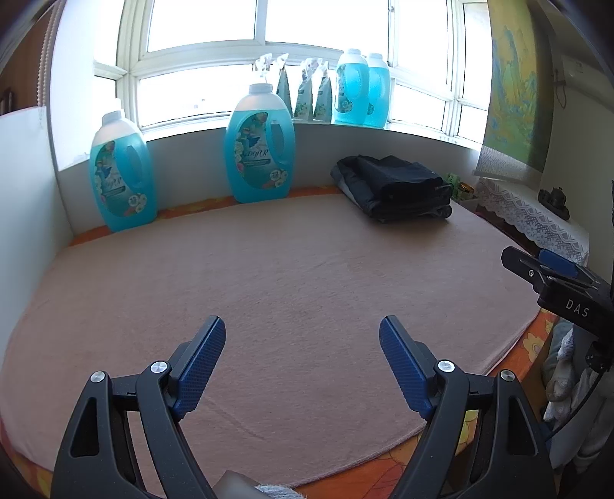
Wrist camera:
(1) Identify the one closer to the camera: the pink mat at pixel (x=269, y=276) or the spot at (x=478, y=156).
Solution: The pink mat at pixel (x=269, y=276).
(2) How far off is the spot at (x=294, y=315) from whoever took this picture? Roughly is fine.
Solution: 27 cm.
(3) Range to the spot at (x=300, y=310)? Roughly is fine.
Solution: 28 cm.
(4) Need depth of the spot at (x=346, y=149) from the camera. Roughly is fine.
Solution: 62 cm.
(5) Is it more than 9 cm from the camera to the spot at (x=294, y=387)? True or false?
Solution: True.
